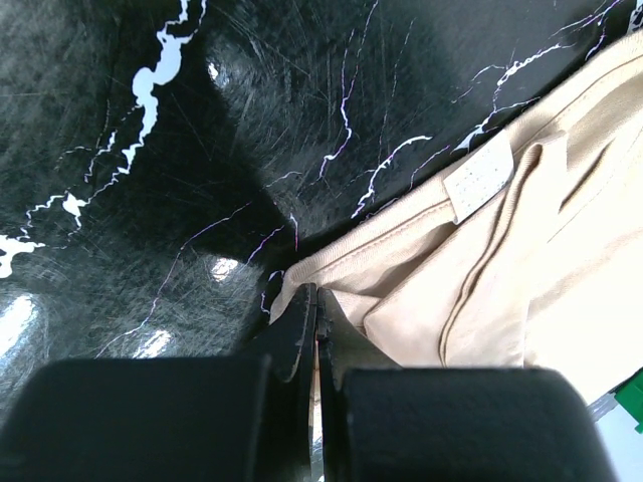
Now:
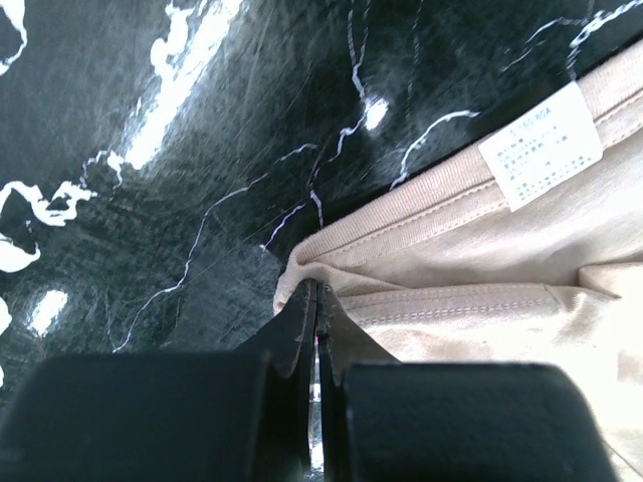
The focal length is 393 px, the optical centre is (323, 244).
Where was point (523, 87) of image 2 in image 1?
[464, 116]
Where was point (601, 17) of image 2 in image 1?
[516, 65]
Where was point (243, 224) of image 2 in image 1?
[221, 252]
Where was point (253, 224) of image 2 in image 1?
[232, 251]
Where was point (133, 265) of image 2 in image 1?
[87, 315]
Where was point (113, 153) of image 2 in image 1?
[71, 196]
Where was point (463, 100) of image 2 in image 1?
[423, 127]
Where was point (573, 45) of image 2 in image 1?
[498, 84]
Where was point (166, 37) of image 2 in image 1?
[154, 66]
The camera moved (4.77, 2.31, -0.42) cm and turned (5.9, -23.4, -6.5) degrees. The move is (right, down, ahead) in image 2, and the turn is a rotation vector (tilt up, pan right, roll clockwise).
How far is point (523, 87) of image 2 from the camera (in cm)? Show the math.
Same point in image 1: (464, 116)
Lens distortion: small
Without the rotation = (464, 116) rotated by (-5.9, 23.4, 6.5) degrees = (699, 161)
Disparity in x = 699 − 523 = 176 px
Pixels from centre = 699 − 323 = 376 px
Depth = (focal length × move right − pixels from centre × move ahead) / disparity = (393 × 4.77 − 376 × (-0.42)) / 176 = (1874.61 − (-157.92)) / 176 = 2032.53 / 176 = 11.5 cm
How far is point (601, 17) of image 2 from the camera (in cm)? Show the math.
Same point in image 1: (516, 65)
Lens distortion: small
Without the rotation = (516, 65) rotated by (-5.9, 23.4, 6.5) degrees = (793, 95)
Disparity in x = 793 − 601 = 192 px
Pixels from centre = 793 − 323 = 470 px
Depth = (focal length × move right − pixels from centre × move ahead) / disparity = (393 × 4.77 − 470 × (-0.42)) / 192 = (1874.61 − (-197.4)) / 192 = 2072.01 / 192 = 10.8 cm
